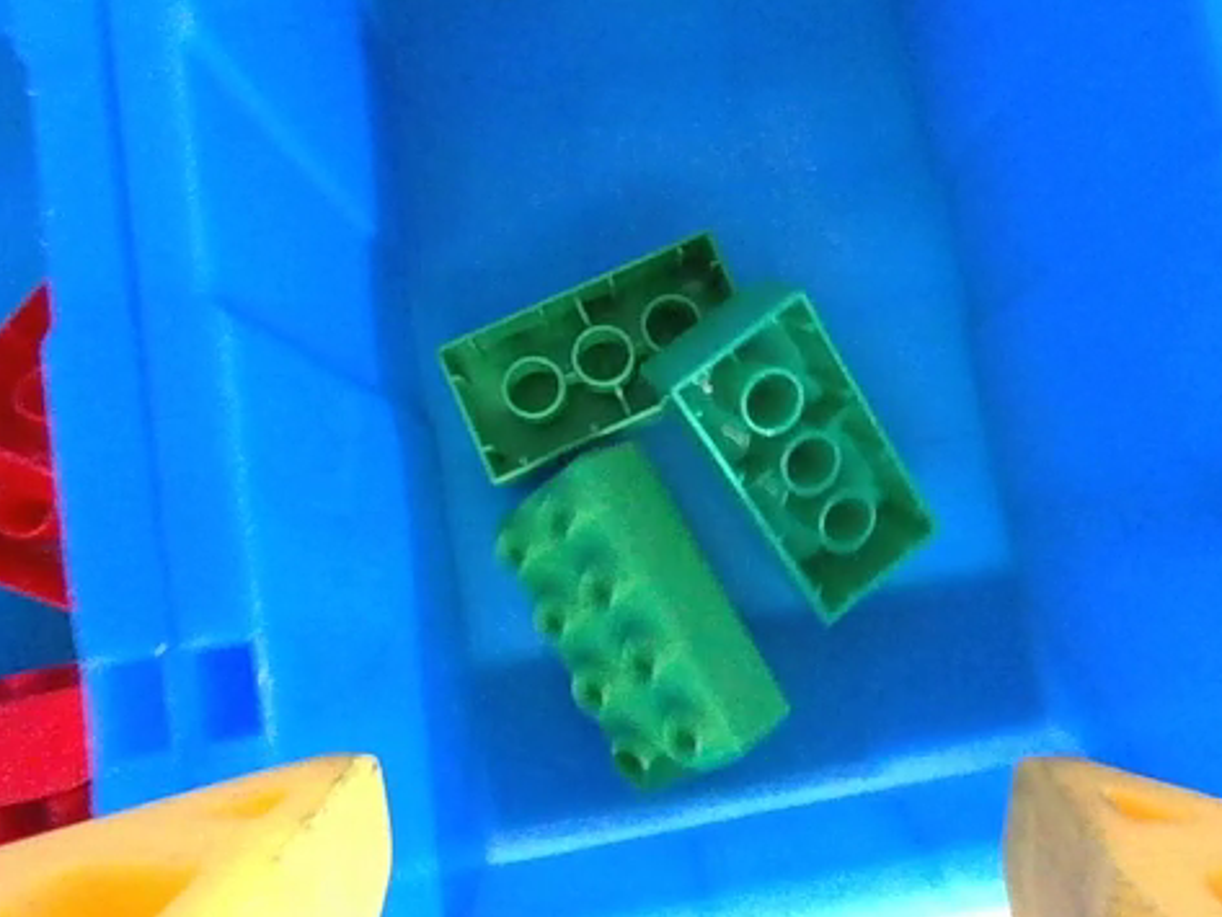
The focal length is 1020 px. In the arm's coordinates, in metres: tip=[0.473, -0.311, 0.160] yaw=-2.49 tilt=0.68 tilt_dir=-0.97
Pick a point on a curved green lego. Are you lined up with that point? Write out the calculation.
Curved green lego: pixel (634, 608)
Spot straight below the gripper: (670, 671)
Error right in the image ≈ -0.007 m
Error up in the image ≈ 0.012 m
Image right, in the arm's axes = (cos(yaw), sin(yaw)) = (cos(-2.49), sin(-2.49)) = (-0.795, -0.606)
Image up, in the arm's axes = (-sin(yaw), cos(yaw)) = (0.606, -0.795)
Move = error right * image right + error up * image up = -0.007 * (-0.795, -0.606) + 0.012 * (0.606, -0.795) = (0.013, -0.005) m
Goal = tip + move = (0.473, -0.311) + (0.013, -0.005) = (0.486, -0.316) m
Length of the move = sqrt(0.013^2 + (-0.005)^2) = 0.014 m
Lined up (within 0.02 m)? 0.014 < 0.02, so yes
